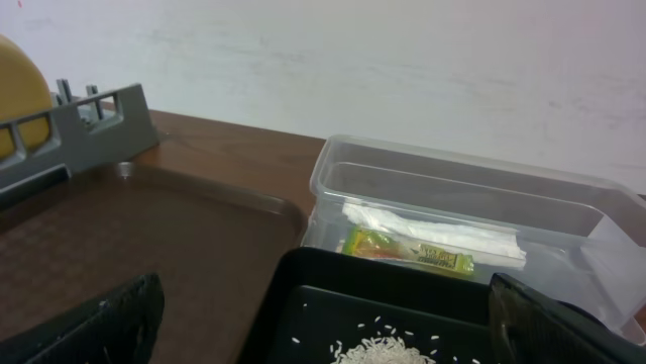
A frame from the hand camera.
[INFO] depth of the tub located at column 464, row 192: 379mm
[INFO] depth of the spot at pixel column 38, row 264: 298mm
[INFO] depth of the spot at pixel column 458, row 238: 325mm
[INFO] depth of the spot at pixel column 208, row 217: 385mm
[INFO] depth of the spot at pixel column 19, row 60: 323mm
